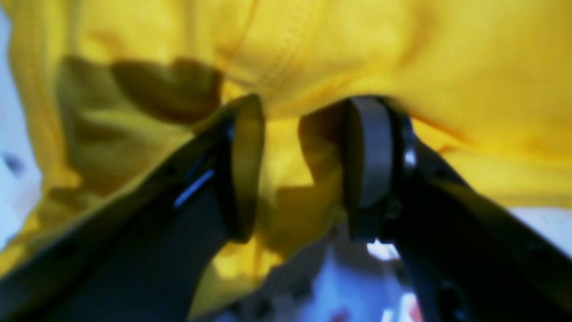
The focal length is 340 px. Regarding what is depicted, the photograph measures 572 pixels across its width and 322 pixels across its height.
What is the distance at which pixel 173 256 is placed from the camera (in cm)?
7.9

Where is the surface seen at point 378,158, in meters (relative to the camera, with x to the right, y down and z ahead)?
(0.024, -0.001, 0.086)

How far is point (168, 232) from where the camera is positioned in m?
0.076

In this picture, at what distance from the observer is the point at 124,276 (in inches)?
2.53

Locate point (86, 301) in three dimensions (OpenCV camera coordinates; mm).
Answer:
(-31, 22, 56)

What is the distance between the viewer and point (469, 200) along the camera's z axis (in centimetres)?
6.9

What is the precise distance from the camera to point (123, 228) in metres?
0.067

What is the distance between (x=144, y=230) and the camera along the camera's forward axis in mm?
70

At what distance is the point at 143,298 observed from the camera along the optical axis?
0.230 feet

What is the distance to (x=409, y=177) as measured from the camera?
8.4 centimetres

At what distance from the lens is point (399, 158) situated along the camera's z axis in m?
0.086
